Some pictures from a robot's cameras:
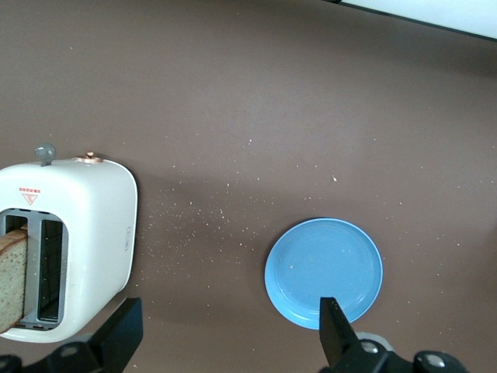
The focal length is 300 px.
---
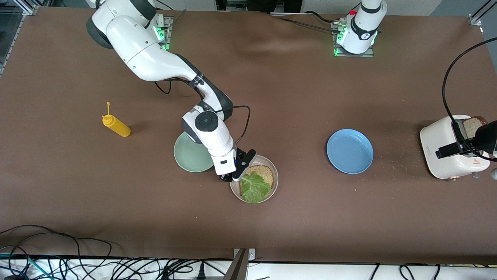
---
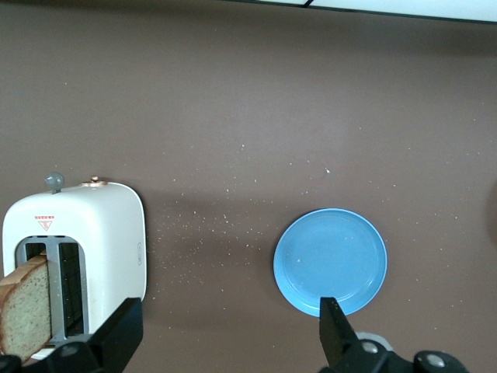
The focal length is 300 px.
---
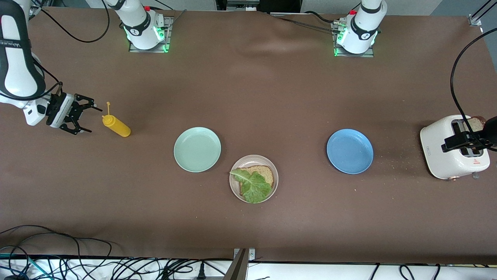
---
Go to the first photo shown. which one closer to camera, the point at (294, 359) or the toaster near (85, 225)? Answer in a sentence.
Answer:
When the point at (294, 359) and the toaster near (85, 225) are compared by distance to the camera, the closer is the toaster near (85, 225).
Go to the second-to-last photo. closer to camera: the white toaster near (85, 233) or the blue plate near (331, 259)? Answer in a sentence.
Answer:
Looking at the white toaster near (85, 233) and the blue plate near (331, 259), what sits nearer the lens is the white toaster.
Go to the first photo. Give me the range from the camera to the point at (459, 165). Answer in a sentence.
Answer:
The point at (459, 165) is at a depth of 19.8 inches.
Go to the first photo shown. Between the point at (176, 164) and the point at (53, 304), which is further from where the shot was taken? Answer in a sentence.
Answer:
Of the point at (53, 304) and the point at (176, 164), the more distant from the viewpoint is the point at (176, 164).
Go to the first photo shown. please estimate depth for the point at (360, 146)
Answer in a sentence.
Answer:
Seen from the camera, the point at (360, 146) lies at a depth of 19.6 inches.
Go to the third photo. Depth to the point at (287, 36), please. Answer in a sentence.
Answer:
The point at (287, 36) appears at a camera distance of 19.8 inches.
